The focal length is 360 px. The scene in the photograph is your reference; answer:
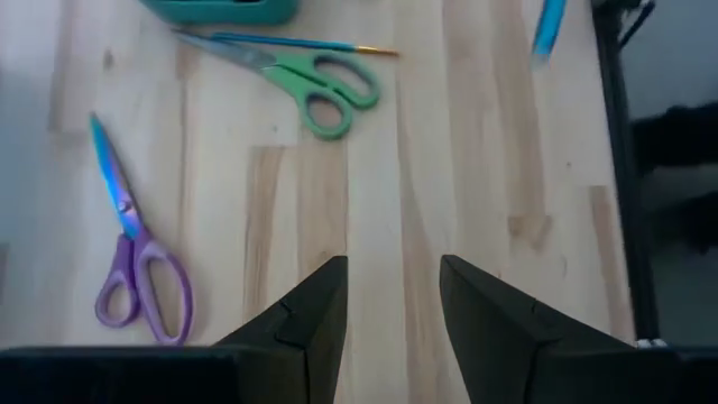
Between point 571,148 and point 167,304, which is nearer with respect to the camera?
point 167,304

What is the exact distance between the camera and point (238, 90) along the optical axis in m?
0.323

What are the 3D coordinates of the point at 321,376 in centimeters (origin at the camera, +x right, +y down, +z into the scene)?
(-0.8, 3.4, 7.2)

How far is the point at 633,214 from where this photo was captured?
1.005 ft

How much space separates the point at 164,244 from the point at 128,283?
0.040 m

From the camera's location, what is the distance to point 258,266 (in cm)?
30.0

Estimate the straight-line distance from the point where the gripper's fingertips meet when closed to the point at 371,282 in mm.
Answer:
195

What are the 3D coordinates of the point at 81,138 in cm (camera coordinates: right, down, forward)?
(-24.6, -5.9, 31.5)

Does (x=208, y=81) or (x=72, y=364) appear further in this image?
(x=208, y=81)

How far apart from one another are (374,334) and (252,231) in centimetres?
13.1

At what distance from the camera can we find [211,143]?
1.035 feet

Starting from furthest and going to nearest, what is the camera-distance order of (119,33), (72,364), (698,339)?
(119,33)
(698,339)
(72,364)

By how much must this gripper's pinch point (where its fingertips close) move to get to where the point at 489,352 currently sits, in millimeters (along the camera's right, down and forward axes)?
(16, 11, -35)

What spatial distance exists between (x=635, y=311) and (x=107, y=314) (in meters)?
0.433

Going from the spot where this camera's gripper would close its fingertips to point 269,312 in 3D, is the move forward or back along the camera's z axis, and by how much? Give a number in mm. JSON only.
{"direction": "back", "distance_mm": 40}

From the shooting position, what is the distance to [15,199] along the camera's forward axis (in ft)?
1.006

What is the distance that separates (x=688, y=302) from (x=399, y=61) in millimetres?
315

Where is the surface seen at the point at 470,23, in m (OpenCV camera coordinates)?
(0.100, -0.169, 0.334)

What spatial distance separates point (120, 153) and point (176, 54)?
0.102 m

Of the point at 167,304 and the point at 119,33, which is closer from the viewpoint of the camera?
the point at 167,304

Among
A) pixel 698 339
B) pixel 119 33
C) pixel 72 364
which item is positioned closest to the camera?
pixel 72 364

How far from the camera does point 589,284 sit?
0.983ft

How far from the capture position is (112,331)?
0.955 feet

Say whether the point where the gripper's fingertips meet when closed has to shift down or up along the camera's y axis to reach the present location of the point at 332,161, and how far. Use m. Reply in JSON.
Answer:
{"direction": "up", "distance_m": 0.057}

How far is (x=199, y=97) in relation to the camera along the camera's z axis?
12.66 inches

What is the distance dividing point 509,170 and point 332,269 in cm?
26.3

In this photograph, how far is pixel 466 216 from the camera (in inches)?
12.10
